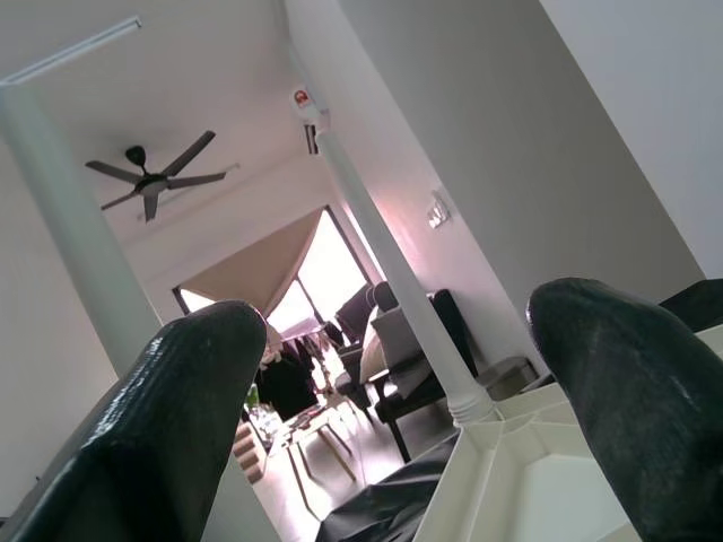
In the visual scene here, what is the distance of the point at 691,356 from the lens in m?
0.064

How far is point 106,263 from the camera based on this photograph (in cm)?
27.6

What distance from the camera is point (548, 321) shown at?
0.304ft

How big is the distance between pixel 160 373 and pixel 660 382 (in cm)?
7.1

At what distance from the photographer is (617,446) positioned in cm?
7.4

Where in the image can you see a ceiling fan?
(154, 178)

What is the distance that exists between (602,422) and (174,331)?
74 mm

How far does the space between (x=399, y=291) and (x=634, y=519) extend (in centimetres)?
55.9

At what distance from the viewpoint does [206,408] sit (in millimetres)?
73

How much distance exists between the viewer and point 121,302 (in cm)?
27.1

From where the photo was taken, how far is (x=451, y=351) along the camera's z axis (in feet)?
2.041

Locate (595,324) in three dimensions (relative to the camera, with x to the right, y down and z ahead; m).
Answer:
(0.039, 0.010, 0.076)

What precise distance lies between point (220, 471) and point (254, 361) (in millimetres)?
24

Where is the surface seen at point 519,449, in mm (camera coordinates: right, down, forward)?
(155, 182, 451)

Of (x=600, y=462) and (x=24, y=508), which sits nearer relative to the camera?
(x=24, y=508)

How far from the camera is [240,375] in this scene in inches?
3.45
